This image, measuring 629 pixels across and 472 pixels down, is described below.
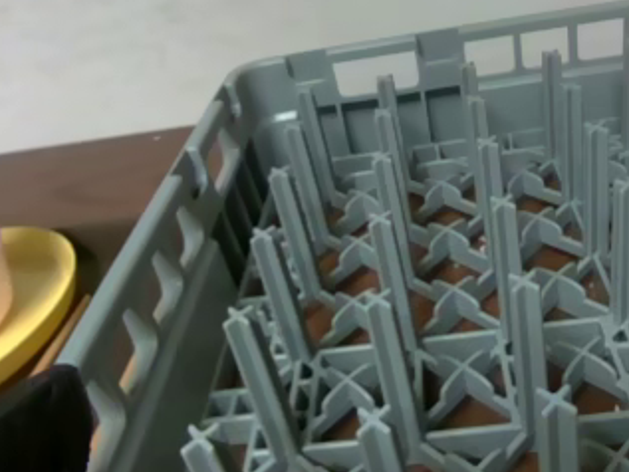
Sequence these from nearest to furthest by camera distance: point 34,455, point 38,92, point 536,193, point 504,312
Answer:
point 34,455, point 504,312, point 536,193, point 38,92

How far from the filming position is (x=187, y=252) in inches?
13.35

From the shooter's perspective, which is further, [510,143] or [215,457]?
[510,143]

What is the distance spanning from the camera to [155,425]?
0.899 feet

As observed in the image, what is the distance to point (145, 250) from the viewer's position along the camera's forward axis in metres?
0.292

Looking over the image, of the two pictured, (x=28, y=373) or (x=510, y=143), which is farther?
(x=510, y=143)

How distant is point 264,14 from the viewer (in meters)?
0.570

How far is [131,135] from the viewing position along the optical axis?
25.98 inches

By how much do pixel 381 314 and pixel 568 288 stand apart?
127 millimetres

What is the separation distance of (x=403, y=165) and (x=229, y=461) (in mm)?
268

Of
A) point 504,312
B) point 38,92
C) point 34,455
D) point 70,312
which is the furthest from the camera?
point 38,92

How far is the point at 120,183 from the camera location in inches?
22.64

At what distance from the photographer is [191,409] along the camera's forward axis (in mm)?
304

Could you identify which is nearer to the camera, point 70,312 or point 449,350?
point 449,350

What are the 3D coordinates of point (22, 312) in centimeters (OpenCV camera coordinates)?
(-18.0, 4.7, 43.1)

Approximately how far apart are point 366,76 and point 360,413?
0.261 metres

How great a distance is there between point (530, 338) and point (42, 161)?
55.9 cm

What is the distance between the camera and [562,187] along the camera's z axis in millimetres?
388

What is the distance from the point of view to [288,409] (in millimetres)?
278

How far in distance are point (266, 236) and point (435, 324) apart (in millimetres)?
99

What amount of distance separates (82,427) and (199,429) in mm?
211

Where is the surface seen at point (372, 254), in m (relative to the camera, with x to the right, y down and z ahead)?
(0.034, 0.011, 0.375)

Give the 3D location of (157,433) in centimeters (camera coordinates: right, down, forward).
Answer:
(-6.2, 7.9, 27.4)
